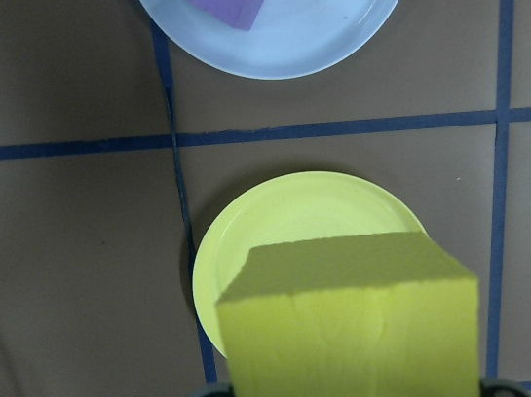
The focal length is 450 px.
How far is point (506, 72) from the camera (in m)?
0.33
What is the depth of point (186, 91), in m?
0.33
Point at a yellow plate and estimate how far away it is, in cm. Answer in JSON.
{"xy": [302, 205], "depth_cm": 34.8}
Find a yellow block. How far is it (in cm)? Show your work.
Position in the image: (347, 330)
Endpoints: (221, 328), (476, 328)
Size in pixels = 476 − 221 = 255 px
Real size ≈ 6.0 cm
Distance from the camera = focal length × real size / size in pixels = 450 × 6.0 / 255 = 10.6 cm
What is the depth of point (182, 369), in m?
0.39
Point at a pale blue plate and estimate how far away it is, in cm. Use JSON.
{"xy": [325, 6], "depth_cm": 30.9}
